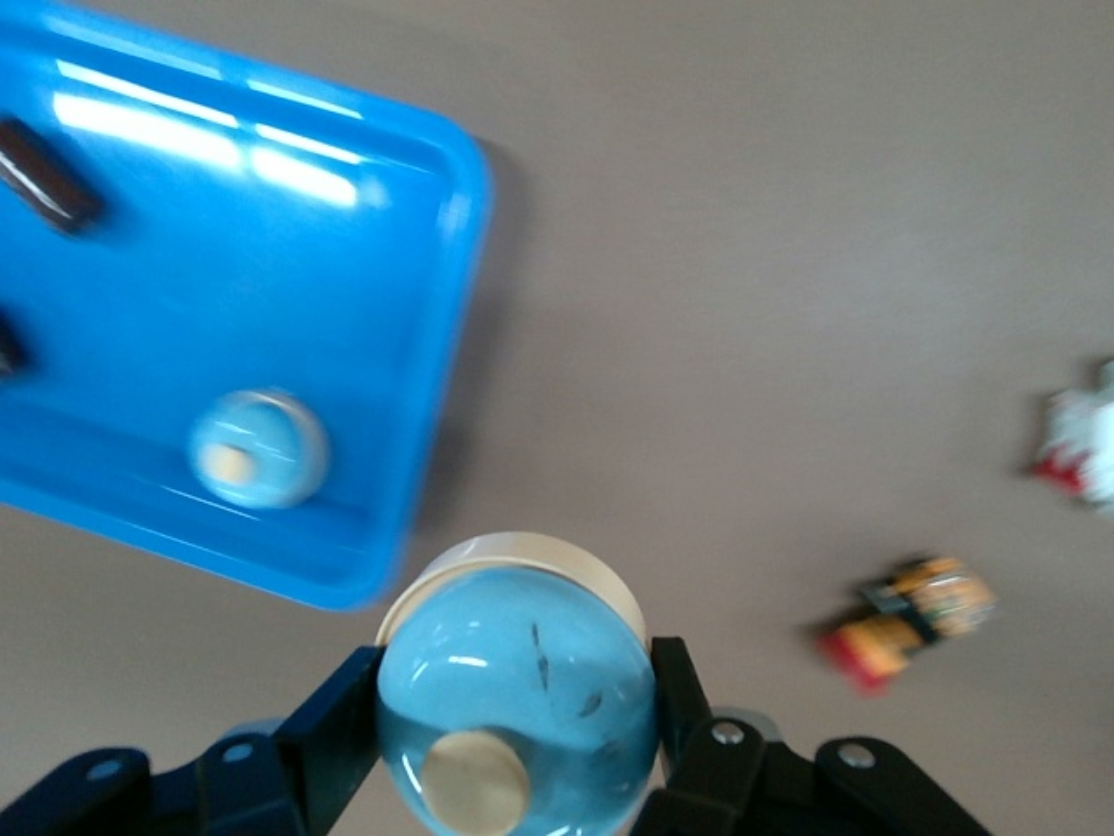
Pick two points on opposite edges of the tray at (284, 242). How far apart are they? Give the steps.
True size: about 26.3 cm
Opposite edges: (124, 540), (265, 64)
Apparent size = sqrt((265 - 124)^2 + (540 - 64)^2) = 496 px
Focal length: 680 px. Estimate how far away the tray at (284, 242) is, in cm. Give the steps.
Distance from the camera = focal length * true size / apparent size = 680 * 26.3 / 496 = 36.1 cm
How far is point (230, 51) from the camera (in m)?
0.345
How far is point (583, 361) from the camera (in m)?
0.357
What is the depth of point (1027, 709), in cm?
36.6
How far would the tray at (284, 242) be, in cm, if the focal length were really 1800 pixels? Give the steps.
Distance from the camera = focal length * true size / apparent size = 1800 * 26.3 / 496 = 95.4 cm
